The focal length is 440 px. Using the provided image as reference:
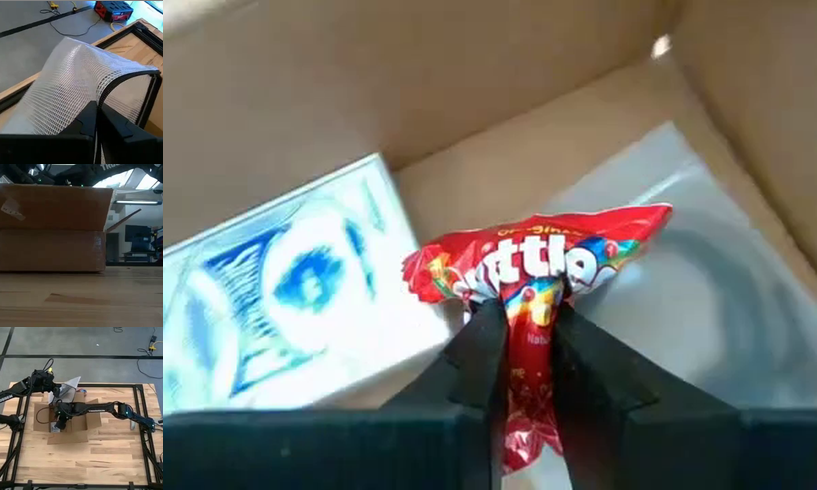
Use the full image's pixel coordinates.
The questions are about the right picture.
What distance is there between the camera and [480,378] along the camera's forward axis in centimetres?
6.6

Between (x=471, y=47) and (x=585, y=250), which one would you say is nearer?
(x=585, y=250)

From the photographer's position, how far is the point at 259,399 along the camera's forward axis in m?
0.13

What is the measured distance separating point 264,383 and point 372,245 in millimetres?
52

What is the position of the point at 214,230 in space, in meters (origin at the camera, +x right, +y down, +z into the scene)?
(-0.092, -0.005, 0.145)

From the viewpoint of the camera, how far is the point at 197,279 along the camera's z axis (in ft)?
0.46

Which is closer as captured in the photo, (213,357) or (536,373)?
(536,373)

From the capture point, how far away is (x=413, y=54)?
11.6 cm

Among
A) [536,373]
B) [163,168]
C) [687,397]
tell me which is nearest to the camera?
[687,397]

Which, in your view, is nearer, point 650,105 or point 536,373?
point 536,373

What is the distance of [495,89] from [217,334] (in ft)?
0.39

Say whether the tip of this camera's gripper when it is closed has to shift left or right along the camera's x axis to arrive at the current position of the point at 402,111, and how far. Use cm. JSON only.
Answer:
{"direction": "left", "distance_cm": 3.6}

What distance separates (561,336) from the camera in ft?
0.28

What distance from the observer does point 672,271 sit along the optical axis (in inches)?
5.94

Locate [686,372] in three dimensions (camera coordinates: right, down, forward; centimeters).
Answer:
(6.4, 4.2, 14.4)

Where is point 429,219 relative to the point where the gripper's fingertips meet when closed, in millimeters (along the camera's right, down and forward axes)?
(-32, -28, 55)

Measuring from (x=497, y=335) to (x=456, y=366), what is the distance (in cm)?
1.4

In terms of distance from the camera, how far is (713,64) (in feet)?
0.49

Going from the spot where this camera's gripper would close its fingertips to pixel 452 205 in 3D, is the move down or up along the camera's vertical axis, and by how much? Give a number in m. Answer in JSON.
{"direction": "up", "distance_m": 0.033}

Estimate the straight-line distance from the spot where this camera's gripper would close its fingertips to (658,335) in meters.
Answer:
0.06

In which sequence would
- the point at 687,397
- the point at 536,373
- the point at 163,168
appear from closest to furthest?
the point at 687,397 < the point at 536,373 < the point at 163,168

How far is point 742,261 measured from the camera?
0.15 meters

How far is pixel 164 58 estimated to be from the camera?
0.291ft

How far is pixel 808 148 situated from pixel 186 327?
0.646ft

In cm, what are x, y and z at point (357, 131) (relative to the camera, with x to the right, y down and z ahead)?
(-4.1, -3.5, 13.4)

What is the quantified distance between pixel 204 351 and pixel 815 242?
195mm
